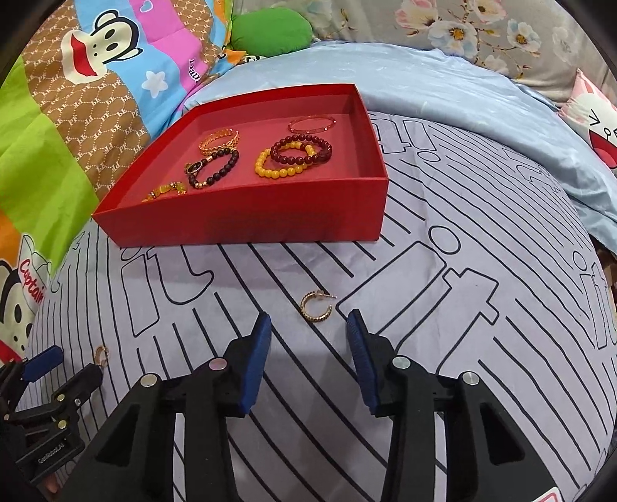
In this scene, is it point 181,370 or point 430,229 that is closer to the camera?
point 181,370

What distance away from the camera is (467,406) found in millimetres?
51

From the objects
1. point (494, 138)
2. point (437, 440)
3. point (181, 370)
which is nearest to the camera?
point (437, 440)

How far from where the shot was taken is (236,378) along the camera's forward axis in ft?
0.237

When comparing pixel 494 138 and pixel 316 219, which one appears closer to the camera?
pixel 316 219

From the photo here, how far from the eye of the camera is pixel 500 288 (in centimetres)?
12.3

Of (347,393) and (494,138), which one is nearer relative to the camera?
(347,393)

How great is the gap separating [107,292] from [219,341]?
0.132 metres

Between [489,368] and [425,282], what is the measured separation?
68mm

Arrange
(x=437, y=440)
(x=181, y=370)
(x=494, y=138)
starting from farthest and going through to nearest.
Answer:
(x=494, y=138), (x=181, y=370), (x=437, y=440)

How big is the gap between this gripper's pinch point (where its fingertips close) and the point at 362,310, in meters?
0.030

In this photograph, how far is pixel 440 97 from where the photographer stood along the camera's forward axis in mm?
267

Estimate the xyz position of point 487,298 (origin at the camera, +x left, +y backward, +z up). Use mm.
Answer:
(-114, -121, -25)

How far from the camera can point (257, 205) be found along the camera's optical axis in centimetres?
13.2

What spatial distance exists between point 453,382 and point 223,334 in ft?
0.394

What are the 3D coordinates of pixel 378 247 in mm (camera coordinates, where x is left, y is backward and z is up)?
(-45, -152, 8)

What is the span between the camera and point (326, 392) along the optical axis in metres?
0.106

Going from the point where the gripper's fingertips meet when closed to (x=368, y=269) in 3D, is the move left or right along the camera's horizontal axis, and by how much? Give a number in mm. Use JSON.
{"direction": "right", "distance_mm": 35}

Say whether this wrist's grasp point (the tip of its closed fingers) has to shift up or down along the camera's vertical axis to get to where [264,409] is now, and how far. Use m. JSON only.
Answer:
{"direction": "down", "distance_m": 0.040}

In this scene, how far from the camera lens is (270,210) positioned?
0.136 m

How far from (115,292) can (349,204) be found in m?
0.199

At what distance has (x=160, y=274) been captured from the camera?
160 millimetres

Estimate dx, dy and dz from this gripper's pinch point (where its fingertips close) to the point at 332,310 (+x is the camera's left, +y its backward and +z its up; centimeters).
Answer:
(-1.2, -0.2, 0.8)

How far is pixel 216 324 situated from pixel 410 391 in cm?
11.4

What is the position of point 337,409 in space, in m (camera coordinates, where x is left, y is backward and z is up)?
(-0.014, -0.101, -0.073)

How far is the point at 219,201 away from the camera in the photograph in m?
0.130

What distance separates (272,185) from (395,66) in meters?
0.560
